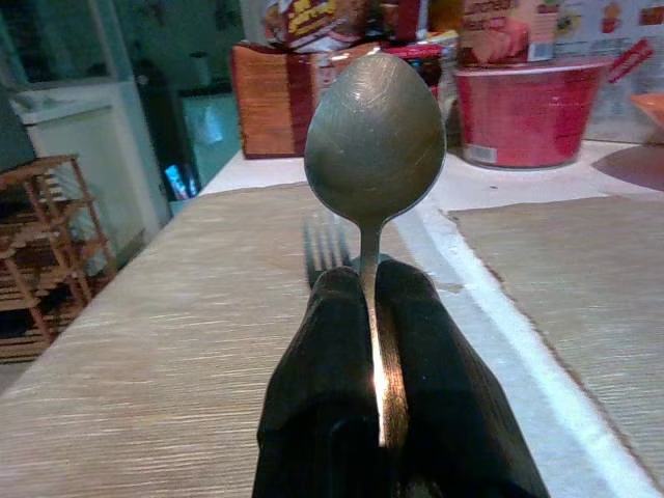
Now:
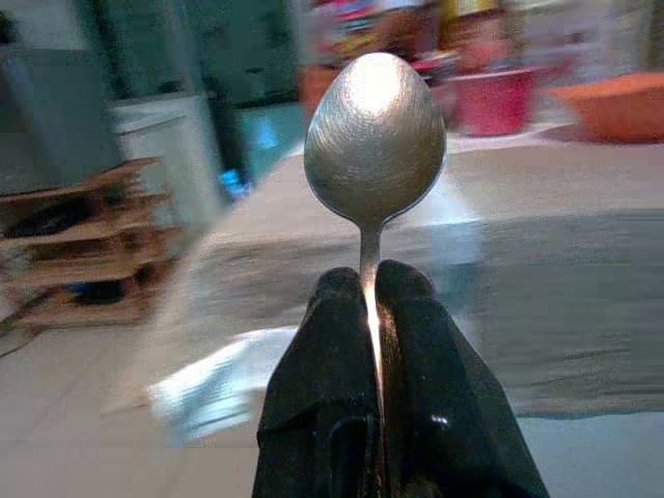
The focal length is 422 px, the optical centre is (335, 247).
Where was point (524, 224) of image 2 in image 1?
out of view
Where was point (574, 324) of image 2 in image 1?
out of view
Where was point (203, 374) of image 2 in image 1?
out of view
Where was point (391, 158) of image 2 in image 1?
moved
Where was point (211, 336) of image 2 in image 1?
out of view
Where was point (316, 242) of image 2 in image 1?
out of view
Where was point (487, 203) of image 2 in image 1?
out of view
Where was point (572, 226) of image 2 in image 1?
out of view
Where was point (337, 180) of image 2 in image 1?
moved
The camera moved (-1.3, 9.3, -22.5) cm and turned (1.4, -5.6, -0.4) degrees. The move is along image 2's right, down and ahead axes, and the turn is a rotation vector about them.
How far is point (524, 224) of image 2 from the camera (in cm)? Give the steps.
Match in image 1: out of view, so can't triangulate
Depth ≈ 30.2 cm
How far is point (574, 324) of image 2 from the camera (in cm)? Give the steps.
Match in image 1: out of view, so can't triangulate
Depth ≈ 34.1 cm
